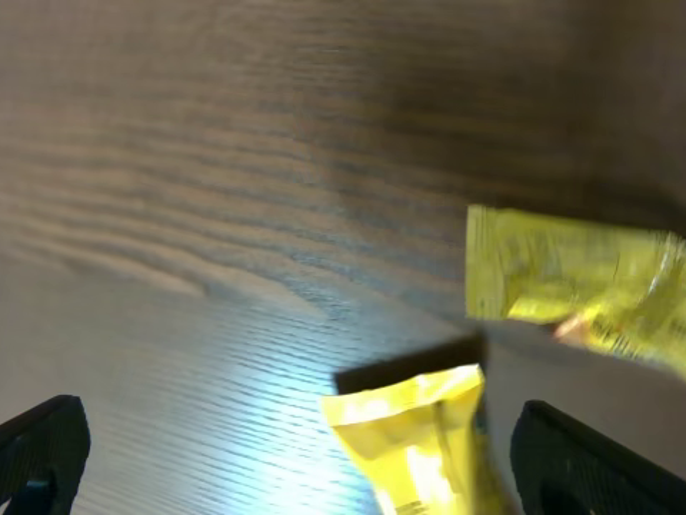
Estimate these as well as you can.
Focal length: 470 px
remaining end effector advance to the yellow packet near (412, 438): 6 cm
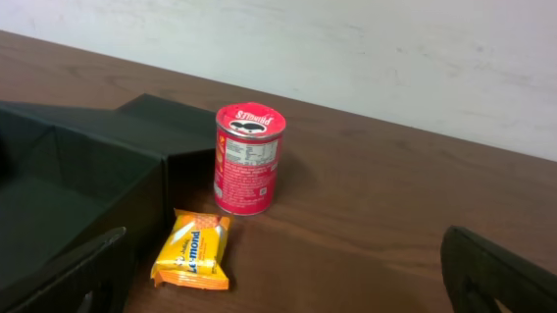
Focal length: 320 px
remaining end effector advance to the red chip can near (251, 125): 22 cm
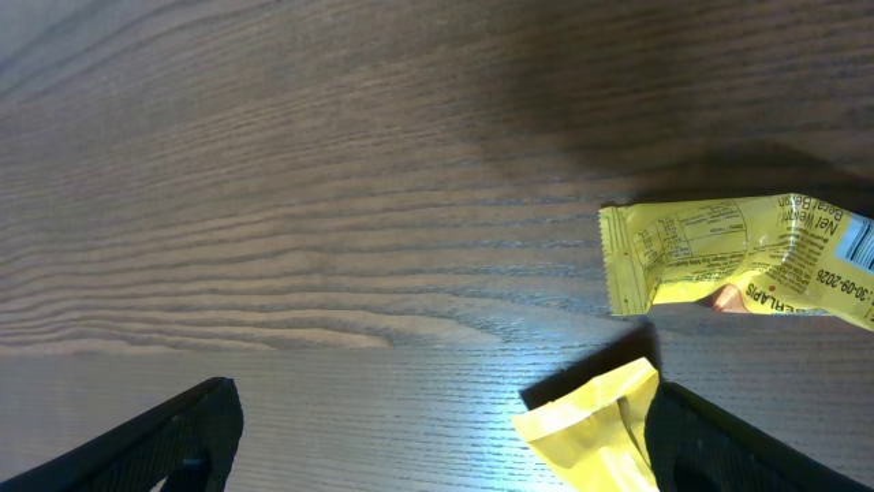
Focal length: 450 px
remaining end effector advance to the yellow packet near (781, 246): 6 cm
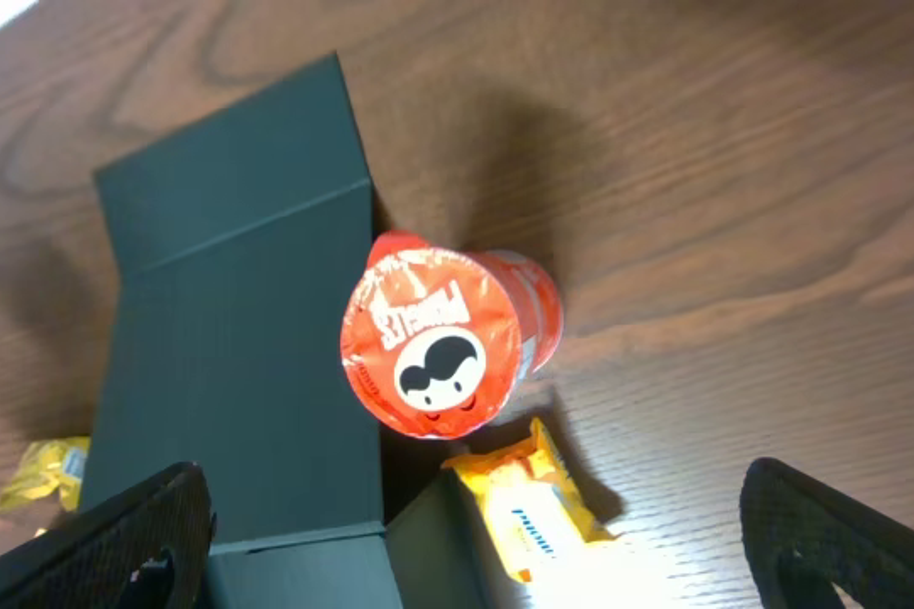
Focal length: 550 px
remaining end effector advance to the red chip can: 11 cm
